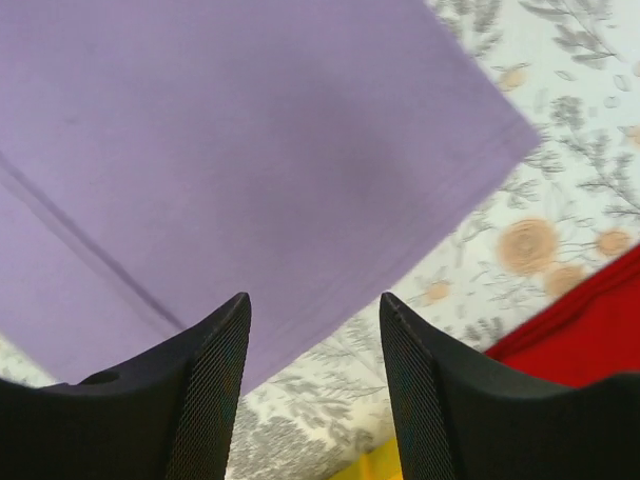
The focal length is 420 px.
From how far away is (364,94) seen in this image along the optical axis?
0.249 m

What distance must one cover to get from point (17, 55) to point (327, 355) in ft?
0.909

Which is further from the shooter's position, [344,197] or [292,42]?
[344,197]

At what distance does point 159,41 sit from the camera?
0.243 meters

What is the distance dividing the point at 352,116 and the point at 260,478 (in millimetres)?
298

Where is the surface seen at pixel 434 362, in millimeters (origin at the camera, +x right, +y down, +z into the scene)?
(23, 25, 84)

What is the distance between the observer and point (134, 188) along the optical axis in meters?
0.270

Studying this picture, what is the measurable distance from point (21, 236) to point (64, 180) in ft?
0.179

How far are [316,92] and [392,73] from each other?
1.81 inches

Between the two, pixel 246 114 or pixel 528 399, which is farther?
pixel 246 114

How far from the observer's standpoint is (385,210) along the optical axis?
27.0 centimetres

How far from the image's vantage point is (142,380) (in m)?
0.071

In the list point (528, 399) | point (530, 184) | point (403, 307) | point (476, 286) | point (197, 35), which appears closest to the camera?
point (528, 399)

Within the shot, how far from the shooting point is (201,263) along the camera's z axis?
0.934 ft

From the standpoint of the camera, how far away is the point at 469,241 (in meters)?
0.274

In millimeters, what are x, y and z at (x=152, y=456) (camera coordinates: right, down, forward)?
(-26, 33, 62)

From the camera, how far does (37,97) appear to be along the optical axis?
0.254 metres

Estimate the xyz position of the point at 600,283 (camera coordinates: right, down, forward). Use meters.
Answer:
(0.187, 0.029, 0.274)

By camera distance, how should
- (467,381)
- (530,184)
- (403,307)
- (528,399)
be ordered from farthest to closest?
(530,184) → (403,307) → (467,381) → (528,399)

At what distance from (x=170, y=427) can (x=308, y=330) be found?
232 millimetres

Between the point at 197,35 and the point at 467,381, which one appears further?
the point at 197,35

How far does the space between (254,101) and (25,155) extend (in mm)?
154

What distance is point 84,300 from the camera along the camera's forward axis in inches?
11.65
